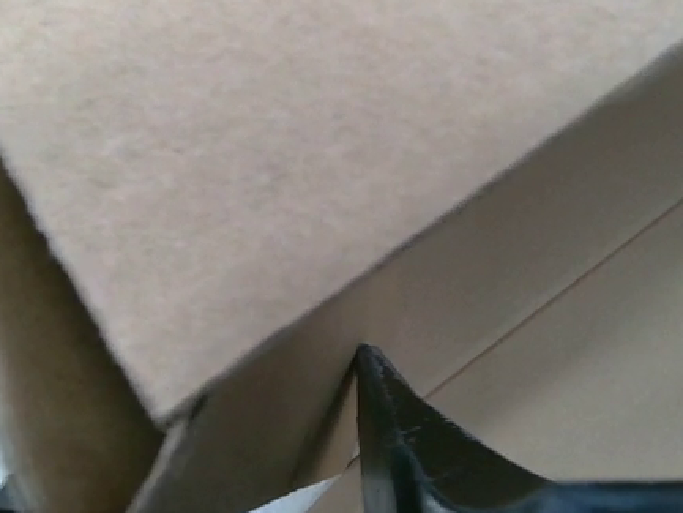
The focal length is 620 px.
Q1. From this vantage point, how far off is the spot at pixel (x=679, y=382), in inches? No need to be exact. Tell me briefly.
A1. The distance between the lens and the spot at pixel (x=679, y=382) is 8 inches.

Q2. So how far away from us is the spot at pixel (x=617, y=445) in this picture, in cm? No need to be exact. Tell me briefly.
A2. The depth of the spot at pixel (x=617, y=445) is 21 centimetres.

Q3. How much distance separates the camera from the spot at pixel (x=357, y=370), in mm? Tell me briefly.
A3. From where the picture was taken, the spot at pixel (x=357, y=370) is about 141 millimetres away.

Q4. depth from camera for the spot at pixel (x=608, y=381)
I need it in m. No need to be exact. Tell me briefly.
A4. The range from the camera to the spot at pixel (x=608, y=381) is 0.21 metres.

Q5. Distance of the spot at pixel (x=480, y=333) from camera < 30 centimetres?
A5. Yes.

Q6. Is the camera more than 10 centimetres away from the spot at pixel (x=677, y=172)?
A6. Yes.

